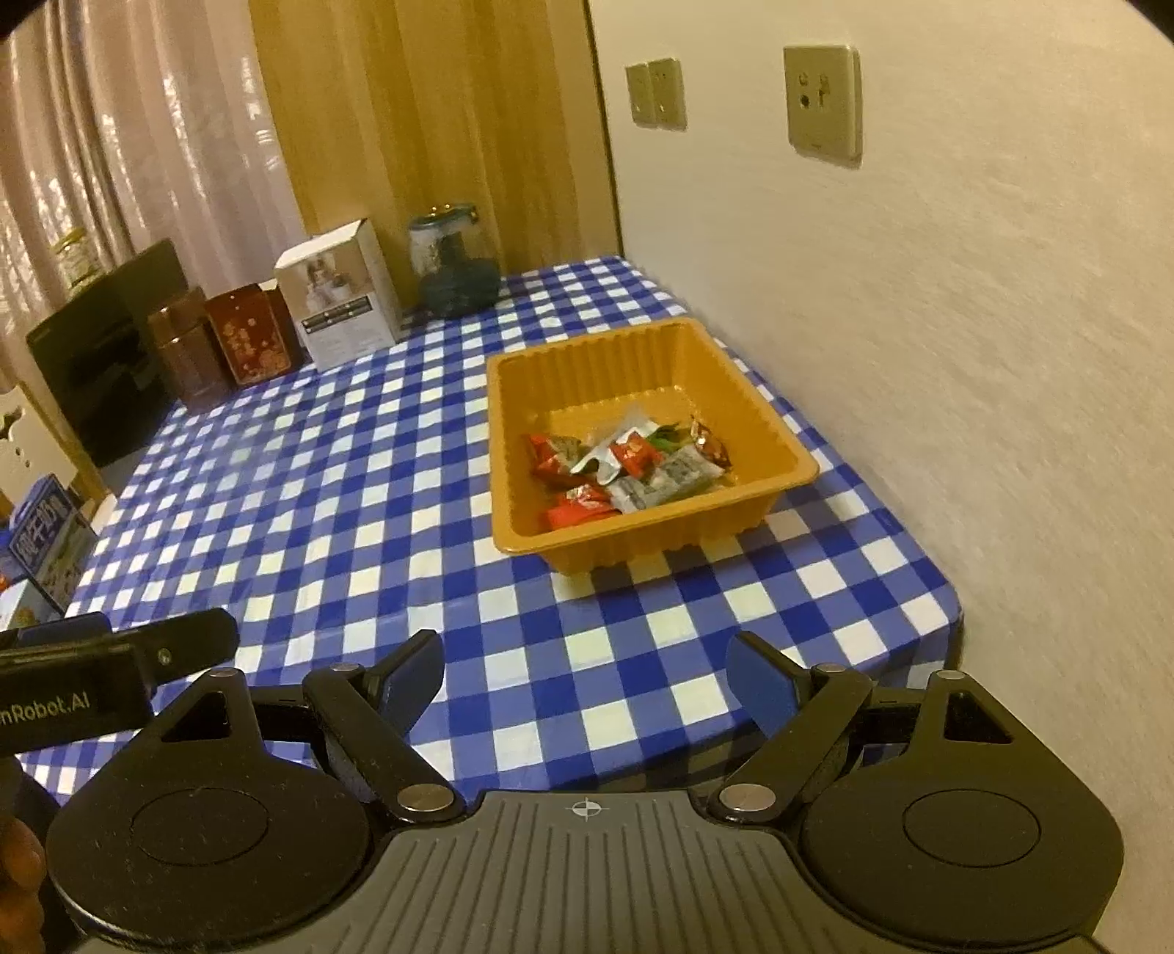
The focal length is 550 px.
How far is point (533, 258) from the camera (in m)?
0.876
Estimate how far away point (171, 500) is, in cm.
57.2
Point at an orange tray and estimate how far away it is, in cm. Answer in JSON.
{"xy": [796, 470], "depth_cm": 34.3}
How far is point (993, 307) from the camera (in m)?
0.232
